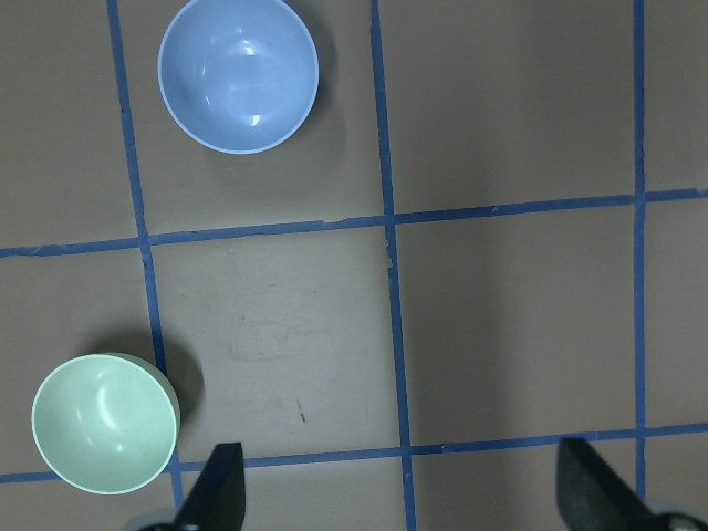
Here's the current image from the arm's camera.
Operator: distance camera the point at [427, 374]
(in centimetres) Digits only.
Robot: 51.9
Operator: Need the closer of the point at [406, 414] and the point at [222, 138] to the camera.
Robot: point at [222, 138]
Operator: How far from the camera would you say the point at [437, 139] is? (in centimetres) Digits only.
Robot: 48.7
